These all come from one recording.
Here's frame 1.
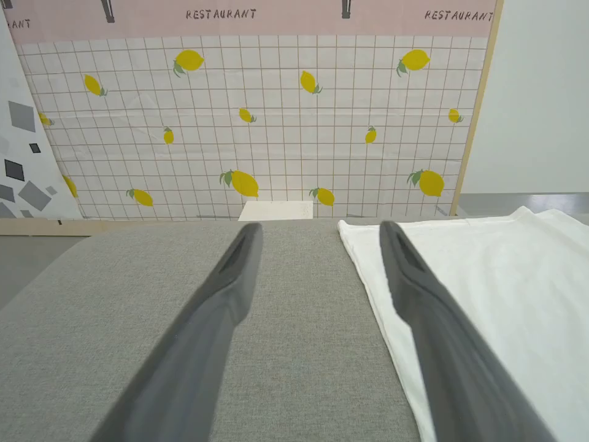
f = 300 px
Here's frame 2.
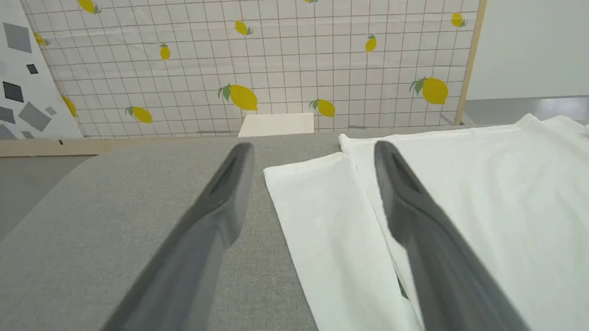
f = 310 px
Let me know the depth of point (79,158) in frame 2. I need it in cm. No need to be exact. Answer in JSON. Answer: {"result_cm": 113}
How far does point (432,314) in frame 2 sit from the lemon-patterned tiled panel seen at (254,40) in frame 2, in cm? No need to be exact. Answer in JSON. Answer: {"result_cm": 88}
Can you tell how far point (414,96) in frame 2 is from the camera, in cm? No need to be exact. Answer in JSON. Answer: {"result_cm": 93}
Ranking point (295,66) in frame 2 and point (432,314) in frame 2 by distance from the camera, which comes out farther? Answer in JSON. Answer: {"result": "point (295,66) in frame 2"}
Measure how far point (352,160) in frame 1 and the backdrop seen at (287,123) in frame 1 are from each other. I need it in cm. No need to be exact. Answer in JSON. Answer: {"result_cm": 22}
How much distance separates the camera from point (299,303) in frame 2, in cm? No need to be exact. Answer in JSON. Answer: {"result_cm": 26}
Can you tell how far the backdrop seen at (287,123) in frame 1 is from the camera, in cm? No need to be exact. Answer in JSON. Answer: {"result_cm": 86}
